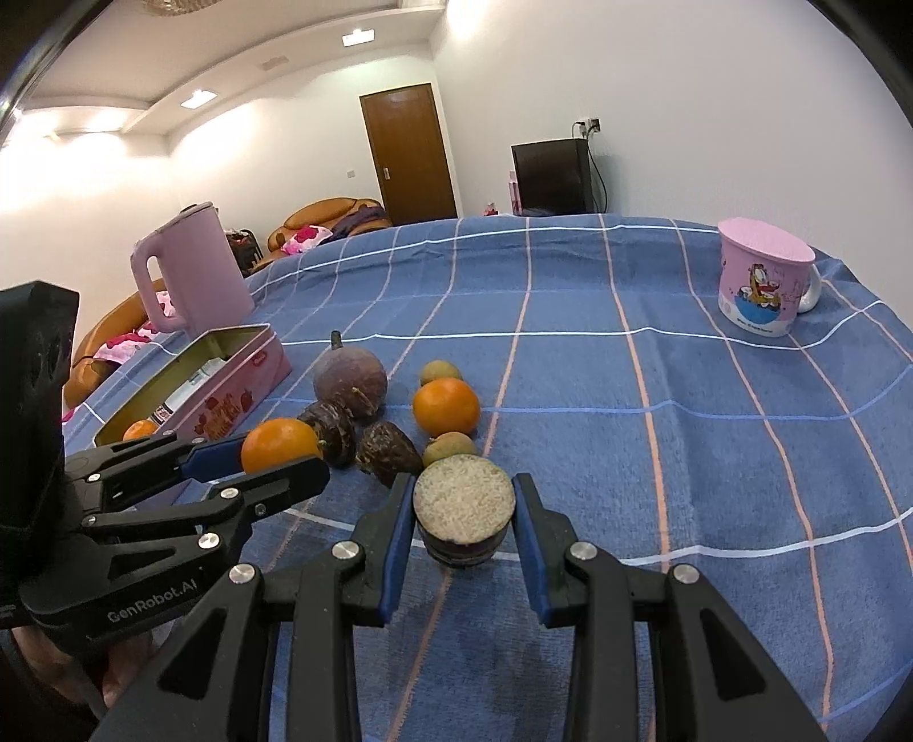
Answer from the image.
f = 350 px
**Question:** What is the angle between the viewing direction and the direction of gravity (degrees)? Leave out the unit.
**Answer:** 57

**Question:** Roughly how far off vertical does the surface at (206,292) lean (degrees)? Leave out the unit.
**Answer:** 2

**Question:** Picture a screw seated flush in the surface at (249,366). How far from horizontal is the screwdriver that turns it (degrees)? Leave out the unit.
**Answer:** 4

